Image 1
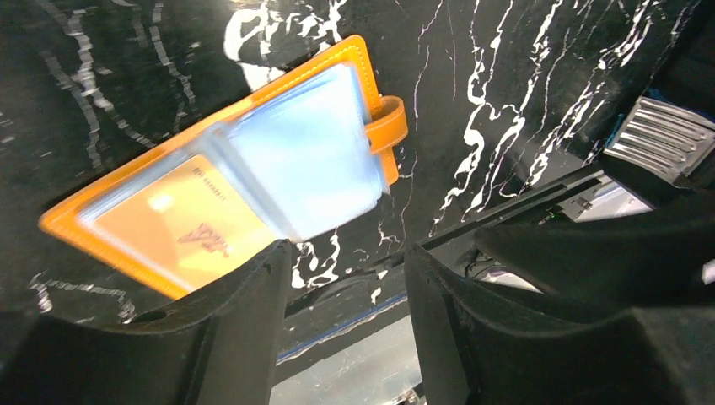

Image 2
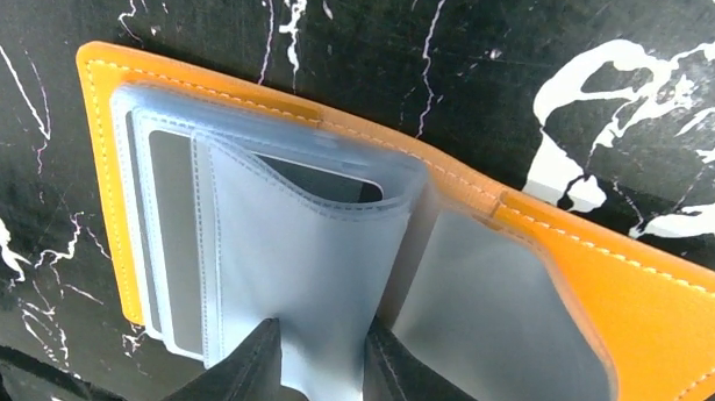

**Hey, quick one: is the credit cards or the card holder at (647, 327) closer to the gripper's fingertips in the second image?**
credit cards

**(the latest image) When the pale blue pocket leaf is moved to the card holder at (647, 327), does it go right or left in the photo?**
right

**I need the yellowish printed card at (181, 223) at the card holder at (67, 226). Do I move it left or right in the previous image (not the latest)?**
left

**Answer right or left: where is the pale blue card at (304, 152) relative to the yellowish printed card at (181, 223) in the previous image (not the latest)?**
right

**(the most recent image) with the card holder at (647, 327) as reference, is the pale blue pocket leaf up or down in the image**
up

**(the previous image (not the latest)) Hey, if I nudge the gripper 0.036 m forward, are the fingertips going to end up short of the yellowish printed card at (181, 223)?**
no

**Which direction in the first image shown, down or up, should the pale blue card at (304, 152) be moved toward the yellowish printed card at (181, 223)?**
down

